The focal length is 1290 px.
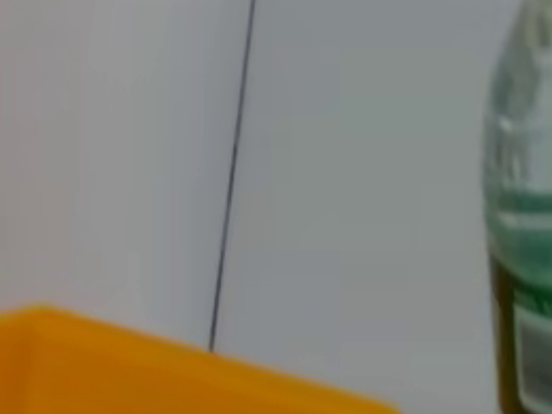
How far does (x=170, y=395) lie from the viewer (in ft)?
1.817

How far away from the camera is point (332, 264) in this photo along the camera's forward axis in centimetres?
88.3

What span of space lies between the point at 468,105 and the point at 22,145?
12.32 inches

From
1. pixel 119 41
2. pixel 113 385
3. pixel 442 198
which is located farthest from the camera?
pixel 442 198

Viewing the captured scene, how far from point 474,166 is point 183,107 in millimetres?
193

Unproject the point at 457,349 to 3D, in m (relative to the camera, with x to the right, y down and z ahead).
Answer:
(0.120, 0.094, 0.858)

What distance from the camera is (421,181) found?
854 mm

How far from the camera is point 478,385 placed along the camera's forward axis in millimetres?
856

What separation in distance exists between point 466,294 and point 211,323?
0.186 meters

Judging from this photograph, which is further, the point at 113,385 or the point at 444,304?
the point at 444,304

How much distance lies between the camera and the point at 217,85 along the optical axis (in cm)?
85.8

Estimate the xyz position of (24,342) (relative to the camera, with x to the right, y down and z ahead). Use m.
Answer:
(-0.111, 0.060, 0.582)

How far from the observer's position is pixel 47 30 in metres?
0.658

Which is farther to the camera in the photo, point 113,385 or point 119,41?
point 119,41

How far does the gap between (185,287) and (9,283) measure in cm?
21.3

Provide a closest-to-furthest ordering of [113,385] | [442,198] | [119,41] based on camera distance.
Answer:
[113,385], [119,41], [442,198]

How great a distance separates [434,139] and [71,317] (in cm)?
34.4

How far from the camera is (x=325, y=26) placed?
867 mm

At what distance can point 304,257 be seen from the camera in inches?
35.01

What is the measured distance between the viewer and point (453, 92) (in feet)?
2.755

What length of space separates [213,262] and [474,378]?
0.195 meters

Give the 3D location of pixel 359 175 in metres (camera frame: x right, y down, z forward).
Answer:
(0.056, -0.021, 0.869)

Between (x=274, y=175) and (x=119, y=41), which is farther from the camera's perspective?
(x=274, y=175)
